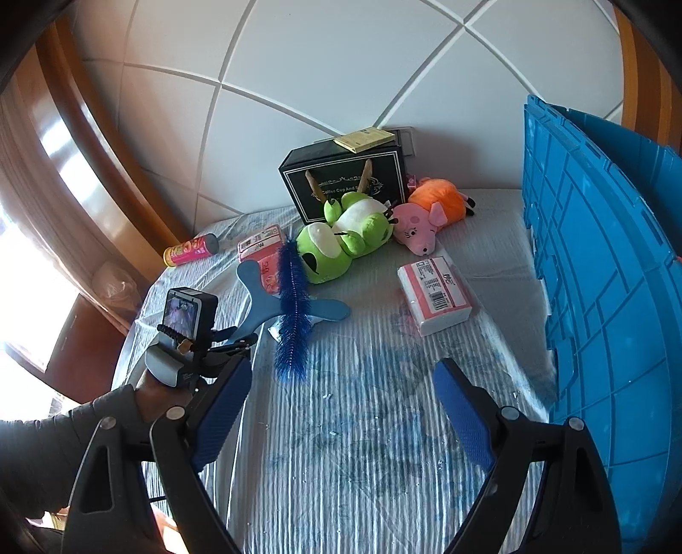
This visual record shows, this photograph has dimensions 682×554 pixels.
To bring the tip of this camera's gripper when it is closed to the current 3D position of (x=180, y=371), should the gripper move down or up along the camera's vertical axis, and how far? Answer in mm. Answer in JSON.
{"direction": "down", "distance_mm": 59}

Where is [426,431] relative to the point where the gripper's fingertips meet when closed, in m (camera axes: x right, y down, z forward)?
(0.121, 0.168, 0.191)

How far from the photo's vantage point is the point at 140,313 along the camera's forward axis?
692 millimetres

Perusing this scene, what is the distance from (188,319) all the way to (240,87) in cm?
58.9

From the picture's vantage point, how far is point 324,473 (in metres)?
0.319

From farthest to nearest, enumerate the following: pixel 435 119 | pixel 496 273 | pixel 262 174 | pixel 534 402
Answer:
1. pixel 262 174
2. pixel 435 119
3. pixel 496 273
4. pixel 534 402

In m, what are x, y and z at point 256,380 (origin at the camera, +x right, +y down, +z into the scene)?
(-0.154, 0.168, 0.445)

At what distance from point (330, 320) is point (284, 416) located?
0.611ft

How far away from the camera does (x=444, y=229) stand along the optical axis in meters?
0.537

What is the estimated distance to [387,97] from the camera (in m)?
0.478

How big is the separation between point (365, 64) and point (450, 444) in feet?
2.382

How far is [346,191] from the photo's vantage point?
57.7cm

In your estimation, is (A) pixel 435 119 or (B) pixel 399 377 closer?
(B) pixel 399 377

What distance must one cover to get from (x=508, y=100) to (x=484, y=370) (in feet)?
1.932

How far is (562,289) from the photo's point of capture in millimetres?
227

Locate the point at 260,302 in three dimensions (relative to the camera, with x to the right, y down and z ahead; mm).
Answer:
(-145, 25, 462)

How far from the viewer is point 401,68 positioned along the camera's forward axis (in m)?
0.410

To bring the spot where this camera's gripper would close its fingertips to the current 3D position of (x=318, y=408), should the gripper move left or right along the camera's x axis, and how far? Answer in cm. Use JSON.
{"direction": "left", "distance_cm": 3.6}

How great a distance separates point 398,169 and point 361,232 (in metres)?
0.182

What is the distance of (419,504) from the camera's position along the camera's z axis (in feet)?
0.836

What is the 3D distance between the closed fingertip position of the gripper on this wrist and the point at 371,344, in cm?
31.1

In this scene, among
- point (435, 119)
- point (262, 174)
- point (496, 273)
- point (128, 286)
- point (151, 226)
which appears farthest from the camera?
point (128, 286)

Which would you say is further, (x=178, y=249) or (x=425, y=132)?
(x=178, y=249)

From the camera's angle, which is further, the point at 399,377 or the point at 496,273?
the point at 496,273

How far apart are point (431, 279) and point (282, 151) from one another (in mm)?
528

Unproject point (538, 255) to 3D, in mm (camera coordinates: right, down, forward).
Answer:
(307, -51, 319)

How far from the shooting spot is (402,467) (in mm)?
297
